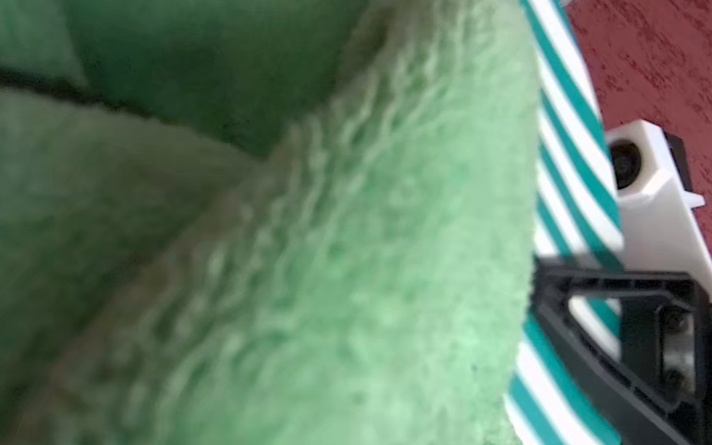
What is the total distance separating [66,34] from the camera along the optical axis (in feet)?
0.22

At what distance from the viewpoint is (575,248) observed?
0.19 m

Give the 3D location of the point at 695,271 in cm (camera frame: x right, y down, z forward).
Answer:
(14.7, 2.0, 21.9)

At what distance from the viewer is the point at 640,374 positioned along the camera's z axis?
184 mm

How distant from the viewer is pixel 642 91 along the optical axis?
67.2 cm

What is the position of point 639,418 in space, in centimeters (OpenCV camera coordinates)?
(9.5, 6.1, 16.9)

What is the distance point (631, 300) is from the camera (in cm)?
19.2

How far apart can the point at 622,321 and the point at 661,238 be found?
5.3 cm

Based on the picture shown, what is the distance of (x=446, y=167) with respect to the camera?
0.05 metres

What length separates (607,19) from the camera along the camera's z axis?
69.8cm

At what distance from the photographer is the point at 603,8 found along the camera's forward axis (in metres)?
0.70

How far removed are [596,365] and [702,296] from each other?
0.211 feet

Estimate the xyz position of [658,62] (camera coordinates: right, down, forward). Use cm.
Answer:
(39.4, -19.5, 66.3)

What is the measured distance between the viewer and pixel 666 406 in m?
0.17
